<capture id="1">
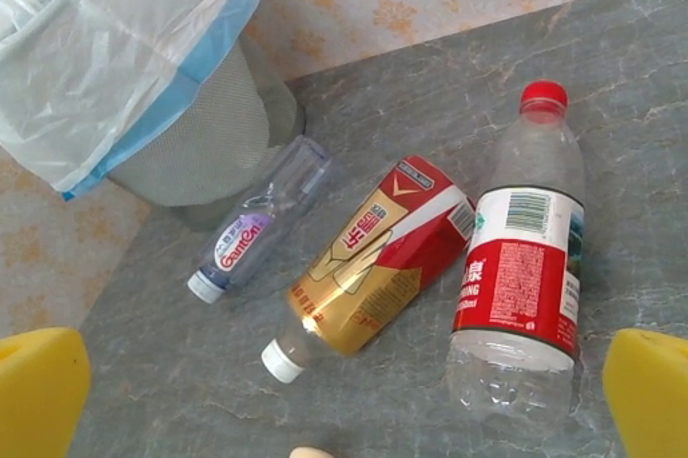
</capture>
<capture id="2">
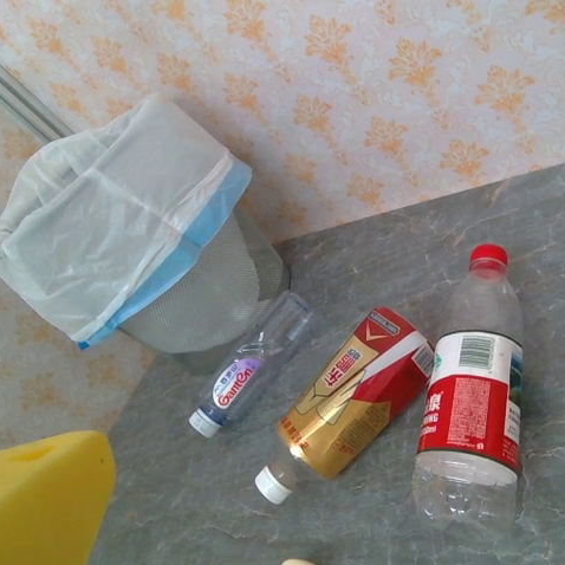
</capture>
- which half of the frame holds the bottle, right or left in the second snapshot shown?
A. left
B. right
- B. right
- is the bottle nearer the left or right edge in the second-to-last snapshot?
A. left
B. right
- B. right
